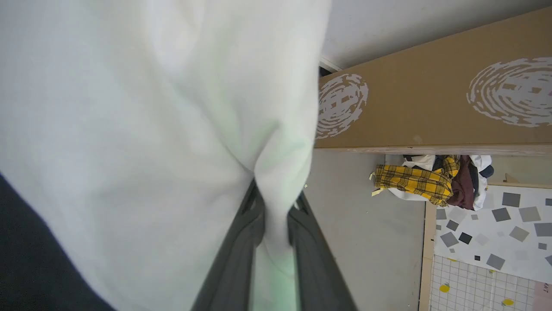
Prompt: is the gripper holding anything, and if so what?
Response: yes, it seems to be pinching a piece of white fabric between its dark fingers.

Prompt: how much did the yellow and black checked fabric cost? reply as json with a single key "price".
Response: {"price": "can't tell from the photo"}

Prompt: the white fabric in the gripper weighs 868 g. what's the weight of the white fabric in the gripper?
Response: 868 g

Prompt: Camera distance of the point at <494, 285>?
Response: The camera is 47.2 in from the point at <494, 285>.

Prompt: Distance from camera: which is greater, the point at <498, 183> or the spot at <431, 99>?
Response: The point at <498, 183>.

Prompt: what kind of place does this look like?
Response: it looks like the inside of a room, seen sideways, with pale walls and a long brown panel.

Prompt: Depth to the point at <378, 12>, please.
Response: Its depth is about 18.6 in.

